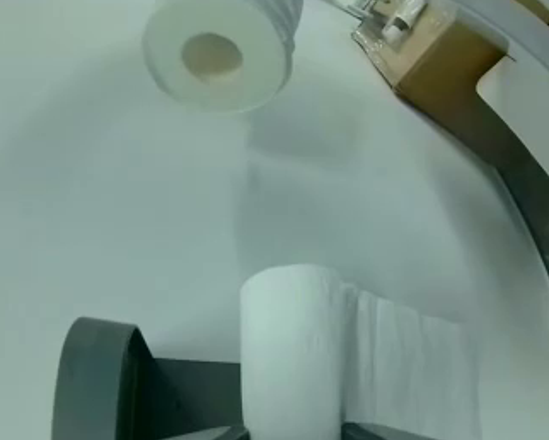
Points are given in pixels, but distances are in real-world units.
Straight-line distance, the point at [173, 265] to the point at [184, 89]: 5 inches.
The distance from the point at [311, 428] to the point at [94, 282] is 6 inches.
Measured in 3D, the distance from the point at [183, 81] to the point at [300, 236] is 7 inches.
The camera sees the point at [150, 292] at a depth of 7 inches.
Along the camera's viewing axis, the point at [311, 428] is 3 inches out.
